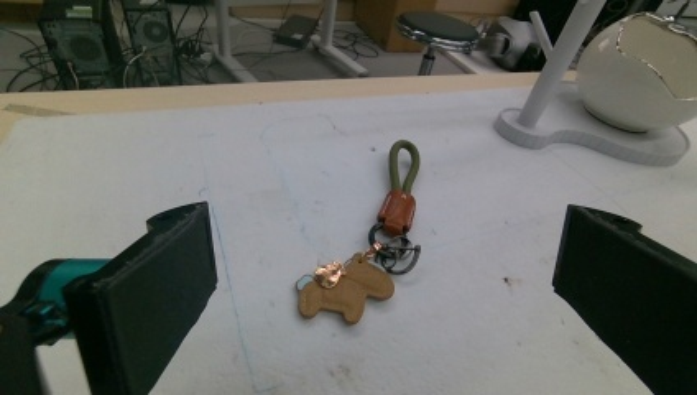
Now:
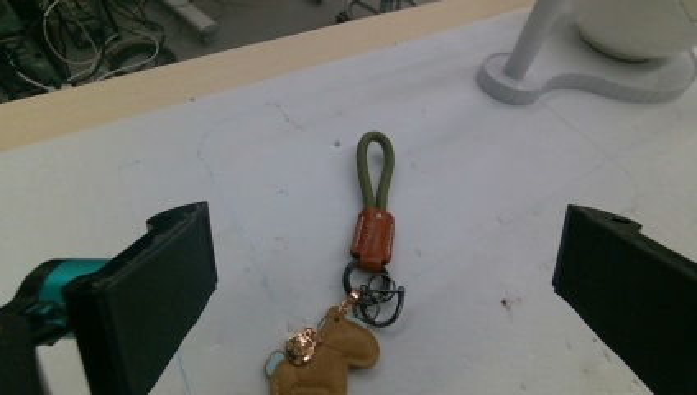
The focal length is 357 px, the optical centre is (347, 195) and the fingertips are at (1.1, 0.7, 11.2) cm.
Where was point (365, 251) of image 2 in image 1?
[390, 217]
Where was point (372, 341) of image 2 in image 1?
[388, 281]
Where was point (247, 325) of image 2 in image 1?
[284, 254]
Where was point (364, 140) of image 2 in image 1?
[396, 145]
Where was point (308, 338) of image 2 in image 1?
[334, 268]
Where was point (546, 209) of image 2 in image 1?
[547, 222]
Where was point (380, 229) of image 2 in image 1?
[404, 205]
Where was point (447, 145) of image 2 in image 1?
[465, 164]
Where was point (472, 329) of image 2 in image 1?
[476, 293]
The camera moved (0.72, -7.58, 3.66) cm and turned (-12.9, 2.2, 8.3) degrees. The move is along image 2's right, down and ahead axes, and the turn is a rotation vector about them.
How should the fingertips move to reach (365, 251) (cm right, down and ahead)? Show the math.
Match in image 1: (390, 217)
Lens distortion: small
With the camera's turn undone = (390, 217) rotated by (12.9, -2.2, -8.3) degrees = (373, 131)
Disparity in y = 131 − 251 = -120 px
Pixels from centre = 131 − 195 = -64 px
Depth = (focal length × move down − pixels from centre × move ahead) / disparity = (357 × (-7.58) − (-64) × 3.66) / (-120) = (-2706.06 − (-234.24)) / (-120) = -2471.82 / (-120) = 20.6 cm
Right of the camera = (x − centre x) × depth / focal length = (365 − 347) × 20.6 / 357 = 1.0 cm
Down from the camera = (y − centre y) × depth / focal length = (251 − 195) × 20.6 / 357 = 3.2 cm
Offset = (right, down, depth) − fingertips = (1.0, 3.2, 20.6) − (1.1, 0.7, 11.2) = (-0.1, 2.5, 9.4) cm
Between the fingers? no
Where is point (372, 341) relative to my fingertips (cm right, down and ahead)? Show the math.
Match in image 1: (388, 281)
Lens distortion: small
With the camera's turn undone = (388, 281) rotated by (12.9, -2.2, -8.3) degrees = (379, 194)
Disparity in y = 194 − 341 = -147 px
Pixels from centre = 194 − 195 = -1 px
Depth = (focal length × move down − pixels from centre × move ahead) / disparity = (357 × (-7.58) − (-1) × 3.66) / (-147) = (-2706.06 − (-3.66)) / (-147) = -2702.4 / (-147) = 18.4 cm
Right of the camera = (x − centre x) × depth / focal length = (372 − 347) × 18.4 / 357 = 1.3 cm
Down from the camera = (y − centre y) × depth / focal length = (341 − 195) × 18.4 / 357 = 7.5 cm
Offset = (right, down, depth) − fingertips = (1.3, 7.5, 18.4) − (1.1, 0.7, 11.2) = (0.2, 6.8, 7.2) cm
Between the fingers? no
